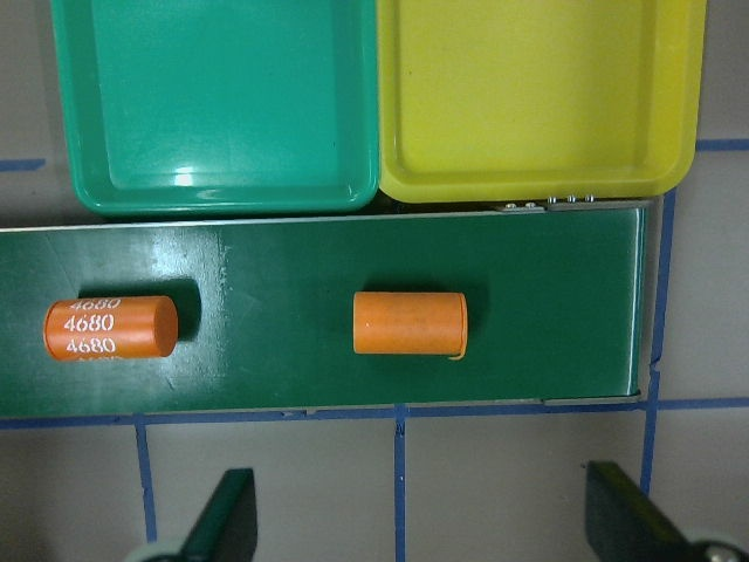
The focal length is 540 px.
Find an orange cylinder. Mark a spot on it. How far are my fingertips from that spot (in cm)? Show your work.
Where the fingertips would meet: at (416, 477), depth ~ 16.0 cm
Orange cylinder: at (112, 327), depth ~ 39.5 cm
Forward = object depth - fingertip depth = 39.5 - 16.0 = 23.5 cm
Right of the fingertips ~ -20.4 cm
Down from the fingertips ~ -2.4 cm
Distance = sqrt(forward**2 + right**2 + down**2) = sqrt(23.5**2 + (-20.4)**2 + (-2.4)**2) = 31.2 cm
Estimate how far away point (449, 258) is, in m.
0.417
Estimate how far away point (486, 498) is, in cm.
52.6
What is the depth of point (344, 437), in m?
0.513
